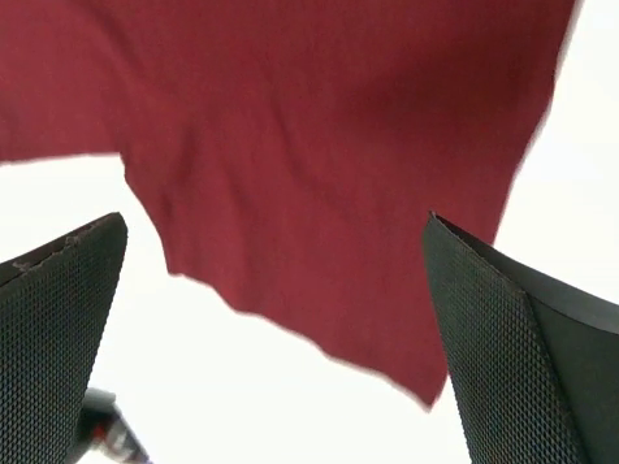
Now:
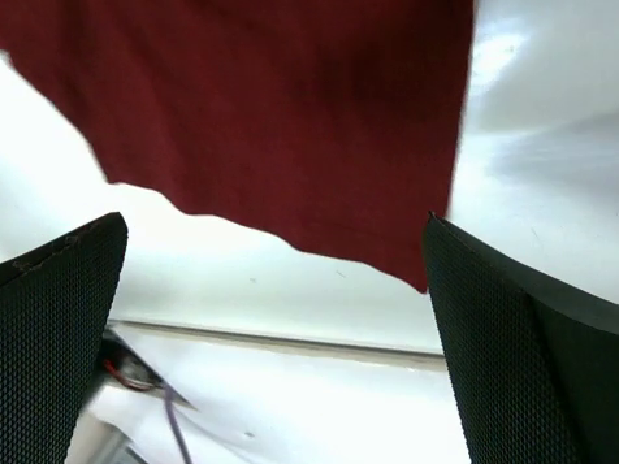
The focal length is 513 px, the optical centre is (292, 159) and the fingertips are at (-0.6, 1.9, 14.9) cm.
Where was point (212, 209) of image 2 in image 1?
[259, 309]
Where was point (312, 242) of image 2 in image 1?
[341, 348]
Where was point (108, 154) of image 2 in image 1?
[178, 252]
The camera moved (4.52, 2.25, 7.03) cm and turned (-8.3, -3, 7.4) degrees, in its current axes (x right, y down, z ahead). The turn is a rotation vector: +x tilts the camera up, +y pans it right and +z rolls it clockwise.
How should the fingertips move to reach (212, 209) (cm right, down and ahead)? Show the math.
Same point in image 1: (259, 309)
Lens distortion: small
Corrected for the turn = (259, 309) rotated by (8.3, 3, -7.4) degrees = (301, 232)
Parallax in x = 301 − 212 = 89 px
Pixels from centre = 301 − 292 = 9 px
Depth = (focal length × move right − pixels from centre × move ahead) ÷ parallax = (513 × 4.52 − 9 × 7.03) ÷ 89 = (2318.76 − 63.27) ÷ 89 = 2255.49 ÷ 89 = 25.3 cm
Right of the camera = (x − centre x) × depth ÷ focal length = (212 − 292) × 25.3 ÷ 513 = -3.9 cm
Down from the camera = (y − centre y) × depth ÷ focal length = (209 − 159) × 25.3 ÷ 513 = 2.5 cm
Offset = (right, down, depth) − fingertips = (-3.9, 2.5, 25.3) − (-0.6, 1.9, 14.9) = (-3.3, 0.6, 10.4) cm
Between the fingers? no
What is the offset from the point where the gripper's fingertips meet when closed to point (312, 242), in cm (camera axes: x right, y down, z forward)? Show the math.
Same point in image 1: (341, 348)
Lens distortion: small
Corrected for the turn = (341, 348) rotated by (8.3, 3, -7.4) degrees = (384, 259)
Parallax in x = 384 − 312 = 72 px
Pixels from centre = 384 − 292 = 92 px
Depth = (focal length × move right − pixels from centre × move ahead) ÷ parallax = (513 × 4.52 − 92 × 7.03) ÷ 72 = (2318.76 − 646.76) ÷ 72 = 1672 ÷ 72 = 23.2 cm
Right of the camera = (x − centre x) × depth ÷ focal length = (312 − 292) × 23.2 ÷ 513 = 0.9 cm
Down from the camera = (y − centre y) × depth ÷ focal length = (242 − 159) × 23.2 ÷ 513 = 3.8 cm
Offset = (right, down, depth) − fingertips = (0.9, 3.8, 23.2) − (-0.6, 1.9, 14.9) = (1.5, 1.9, 8.3) cm
Between the fingers? no
